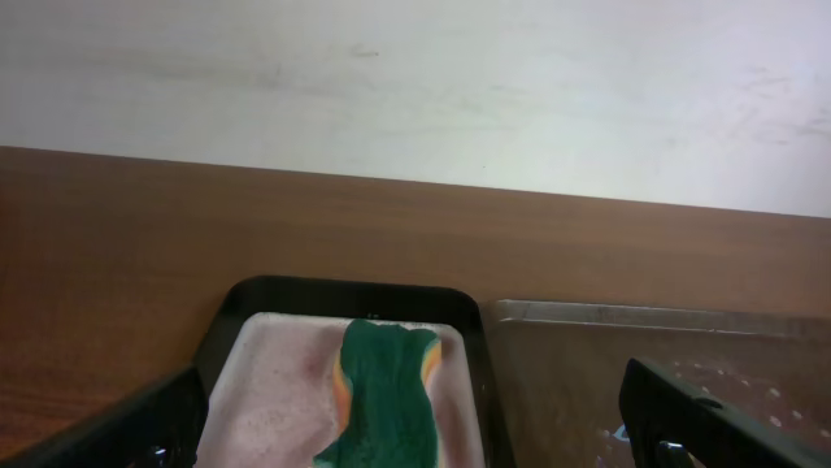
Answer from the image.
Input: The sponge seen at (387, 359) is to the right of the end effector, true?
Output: no
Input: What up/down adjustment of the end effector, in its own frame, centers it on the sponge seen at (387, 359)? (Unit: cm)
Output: down by 12.5
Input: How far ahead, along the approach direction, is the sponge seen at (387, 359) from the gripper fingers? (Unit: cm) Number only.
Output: 14.4
